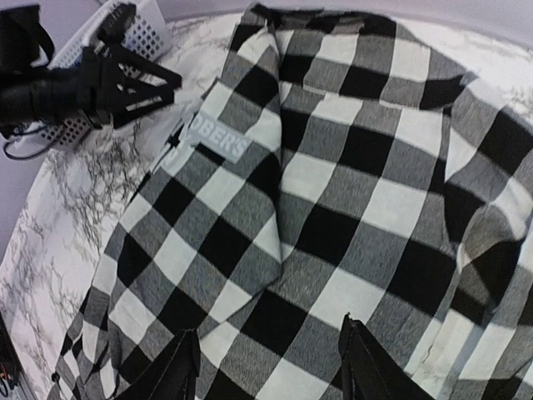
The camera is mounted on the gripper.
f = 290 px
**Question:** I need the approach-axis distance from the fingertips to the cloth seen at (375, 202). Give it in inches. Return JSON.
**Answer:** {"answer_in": 4.8}

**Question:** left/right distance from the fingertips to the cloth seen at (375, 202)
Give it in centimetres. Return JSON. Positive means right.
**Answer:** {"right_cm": 8.7}

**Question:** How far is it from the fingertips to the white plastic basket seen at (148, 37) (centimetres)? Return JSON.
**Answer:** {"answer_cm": 44.6}

